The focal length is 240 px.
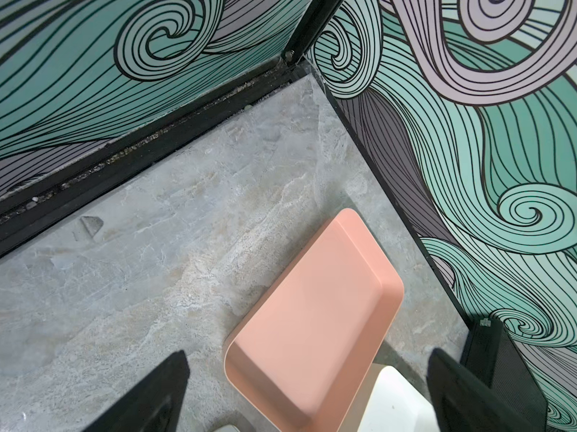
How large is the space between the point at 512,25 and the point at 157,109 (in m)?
0.448

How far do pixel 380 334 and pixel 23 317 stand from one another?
1.351 feet

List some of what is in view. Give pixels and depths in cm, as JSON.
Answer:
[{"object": "pink tray", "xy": [392, 299], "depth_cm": 40.4}]

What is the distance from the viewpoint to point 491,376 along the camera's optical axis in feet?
1.488

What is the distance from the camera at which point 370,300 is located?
0.412 m

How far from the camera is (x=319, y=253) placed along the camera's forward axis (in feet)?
1.248

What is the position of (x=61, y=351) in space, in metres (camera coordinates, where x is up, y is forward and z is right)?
(-0.118, 0.239, -0.209)

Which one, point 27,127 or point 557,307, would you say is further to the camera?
point 557,307

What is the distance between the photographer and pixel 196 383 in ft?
0.924

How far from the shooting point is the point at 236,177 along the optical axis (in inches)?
13.58

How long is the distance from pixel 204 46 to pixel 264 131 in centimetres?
12.1

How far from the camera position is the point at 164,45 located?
257mm

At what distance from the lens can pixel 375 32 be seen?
0.370 metres

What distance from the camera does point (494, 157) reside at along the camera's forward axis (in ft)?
1.176

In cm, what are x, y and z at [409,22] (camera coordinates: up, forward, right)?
(25.7, 33.5, 17.3)

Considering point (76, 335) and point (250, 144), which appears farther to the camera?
point (250, 144)

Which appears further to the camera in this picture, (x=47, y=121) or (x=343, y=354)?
(x=343, y=354)

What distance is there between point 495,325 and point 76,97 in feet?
2.601
